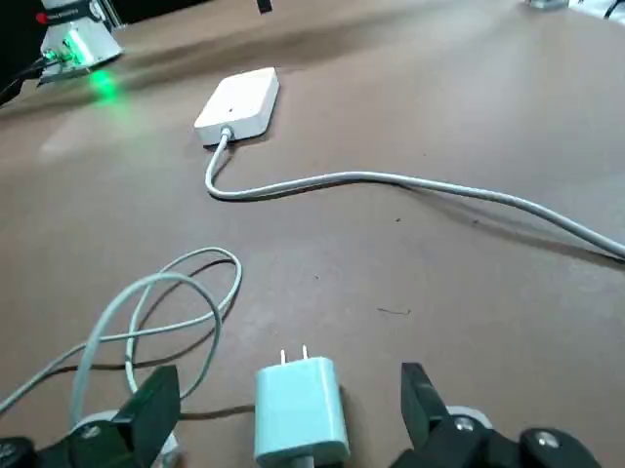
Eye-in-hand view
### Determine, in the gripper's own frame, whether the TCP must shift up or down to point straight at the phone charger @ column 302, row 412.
down

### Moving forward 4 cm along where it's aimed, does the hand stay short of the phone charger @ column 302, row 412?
no

